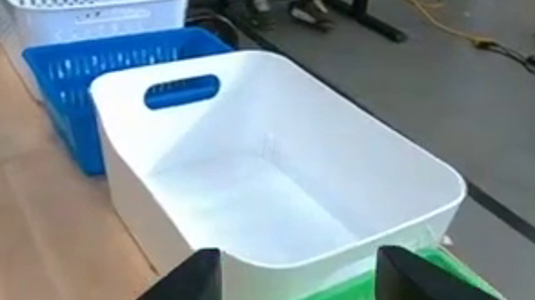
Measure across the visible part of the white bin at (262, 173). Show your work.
Real span ≈ 18.3 cm
Opposite edges: (115, 205), (417, 147)
Span in pixels = √((417 - 115)² + (205 - 147)²) = 308 px
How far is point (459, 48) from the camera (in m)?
3.15
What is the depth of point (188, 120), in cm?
41.4
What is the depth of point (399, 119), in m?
2.42
